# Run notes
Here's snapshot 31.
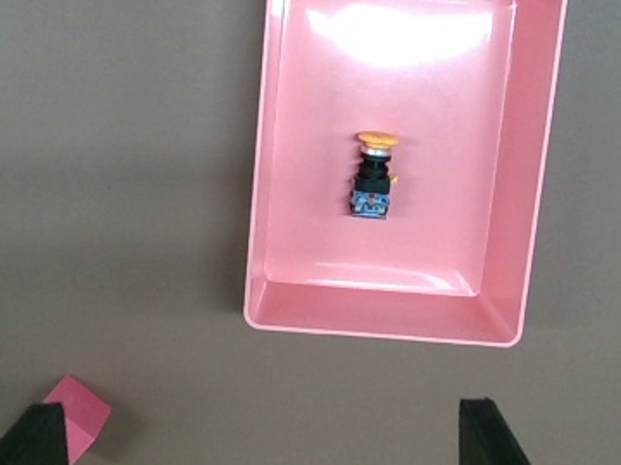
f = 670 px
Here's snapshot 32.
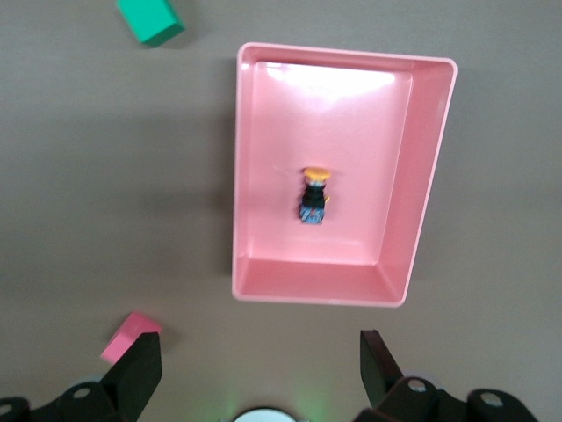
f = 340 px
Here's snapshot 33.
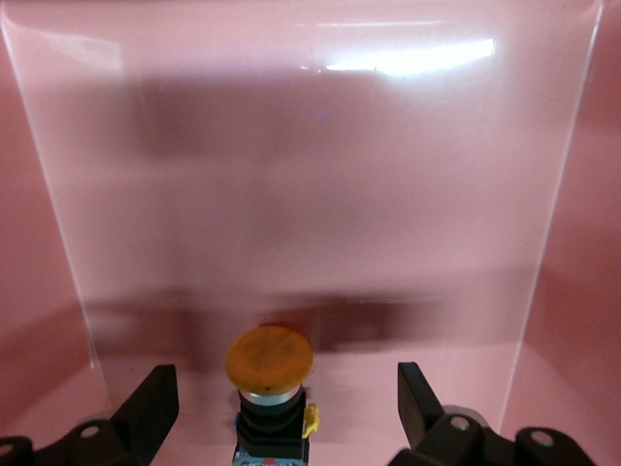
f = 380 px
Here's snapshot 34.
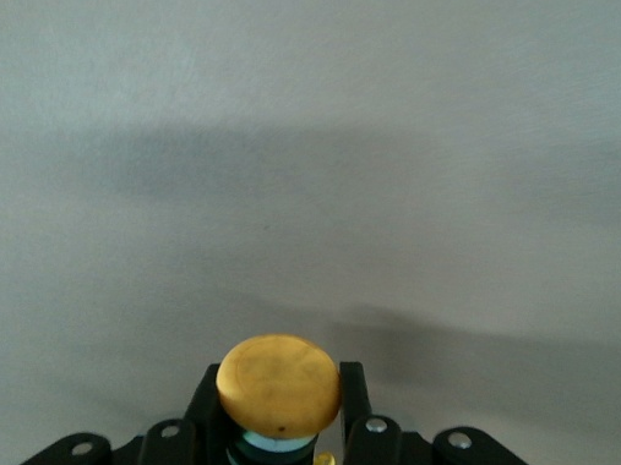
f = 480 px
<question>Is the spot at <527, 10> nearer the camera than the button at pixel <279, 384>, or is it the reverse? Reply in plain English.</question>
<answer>The button at pixel <279, 384> is closer.</answer>
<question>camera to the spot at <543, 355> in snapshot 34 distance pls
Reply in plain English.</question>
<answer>18.5 centimetres, roughly.</answer>
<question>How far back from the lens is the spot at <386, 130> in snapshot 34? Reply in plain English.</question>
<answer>Close to 18.2 centimetres.</answer>
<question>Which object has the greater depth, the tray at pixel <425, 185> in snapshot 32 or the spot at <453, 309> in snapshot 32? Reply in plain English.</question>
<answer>The spot at <453, 309> in snapshot 32 sits farther back.</answer>
